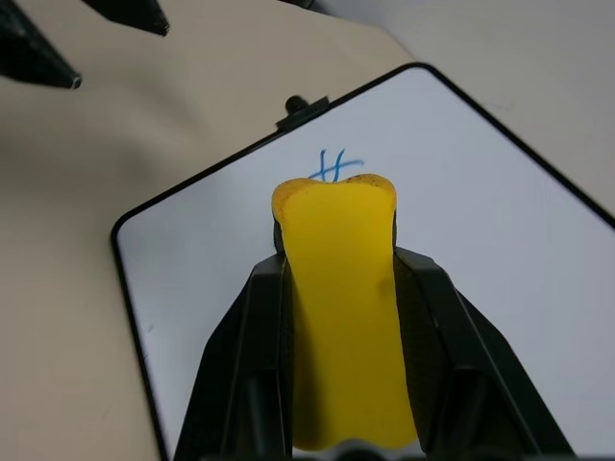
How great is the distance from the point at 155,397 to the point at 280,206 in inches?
4.60

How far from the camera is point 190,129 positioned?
0.281 metres

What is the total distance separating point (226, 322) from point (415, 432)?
49mm

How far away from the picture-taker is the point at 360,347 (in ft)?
0.292

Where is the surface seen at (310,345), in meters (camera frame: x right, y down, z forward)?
(0.002, 0.027, 0.089)

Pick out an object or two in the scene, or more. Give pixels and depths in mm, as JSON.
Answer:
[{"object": "eraser", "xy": [345, 307], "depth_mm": 91}, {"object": "drawing", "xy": [335, 166], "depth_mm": 198}]

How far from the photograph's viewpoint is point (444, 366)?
64 millimetres

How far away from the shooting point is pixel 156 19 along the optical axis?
0.565ft

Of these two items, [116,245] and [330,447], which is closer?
[330,447]

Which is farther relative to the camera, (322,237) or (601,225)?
(601,225)

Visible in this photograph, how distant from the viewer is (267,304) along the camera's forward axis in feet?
0.245

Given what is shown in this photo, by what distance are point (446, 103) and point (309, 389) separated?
16.7 cm

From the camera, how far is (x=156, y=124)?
0.272m

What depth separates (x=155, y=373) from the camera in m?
0.167

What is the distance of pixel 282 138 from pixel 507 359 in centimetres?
17.4

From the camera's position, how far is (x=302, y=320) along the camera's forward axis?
0.295 feet

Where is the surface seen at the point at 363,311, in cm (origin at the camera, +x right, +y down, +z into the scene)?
(1.5, 2.0, 9.1)

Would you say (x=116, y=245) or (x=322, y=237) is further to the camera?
(x=116, y=245)
